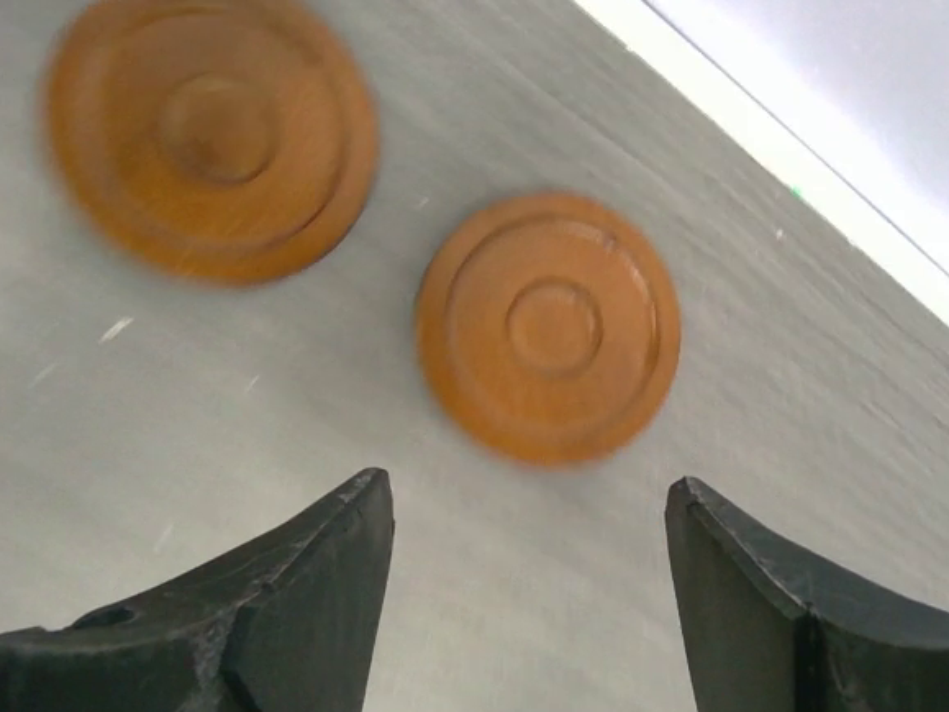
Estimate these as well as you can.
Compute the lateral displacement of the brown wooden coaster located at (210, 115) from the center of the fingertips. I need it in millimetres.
left 115 mm

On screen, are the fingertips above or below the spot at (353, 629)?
above

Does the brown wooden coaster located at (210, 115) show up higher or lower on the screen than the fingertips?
higher

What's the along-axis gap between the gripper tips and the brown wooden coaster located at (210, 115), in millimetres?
158 mm

